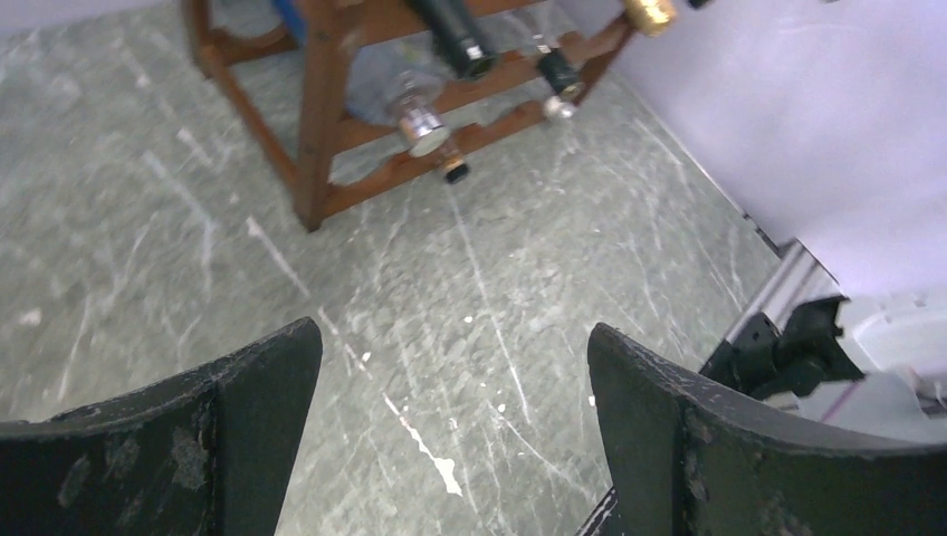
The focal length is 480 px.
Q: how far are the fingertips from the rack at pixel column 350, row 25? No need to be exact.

21 cm

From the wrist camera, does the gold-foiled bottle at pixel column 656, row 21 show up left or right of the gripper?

Right

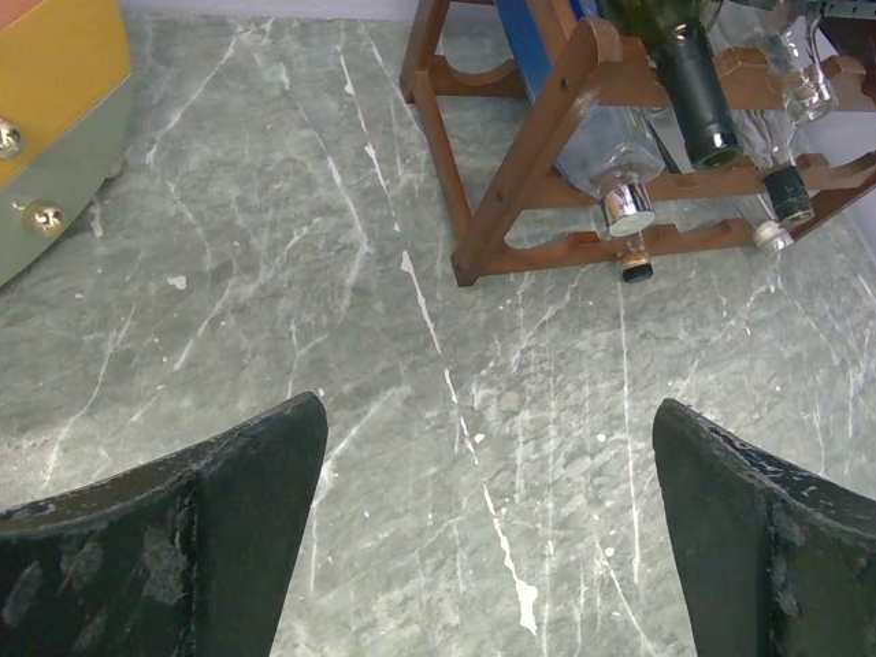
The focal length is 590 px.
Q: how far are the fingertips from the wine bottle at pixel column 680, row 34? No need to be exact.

28 cm

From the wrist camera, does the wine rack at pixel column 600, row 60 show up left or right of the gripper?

Right

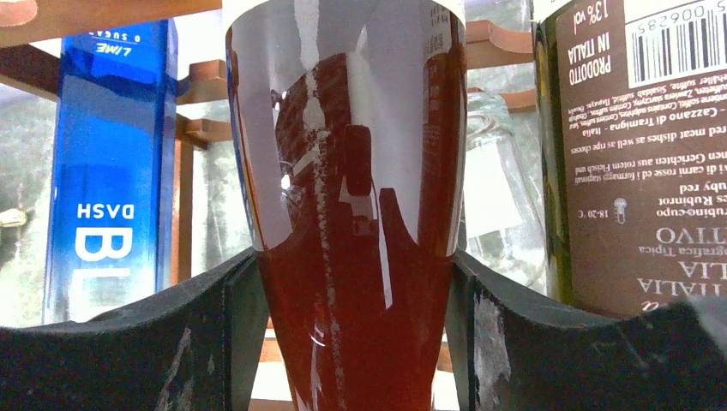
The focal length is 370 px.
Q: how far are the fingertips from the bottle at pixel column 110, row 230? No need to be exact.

18 cm

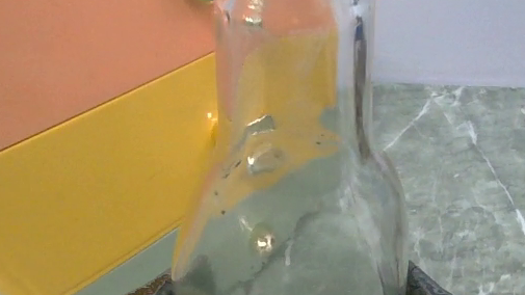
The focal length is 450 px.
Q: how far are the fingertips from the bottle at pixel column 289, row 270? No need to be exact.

6 cm

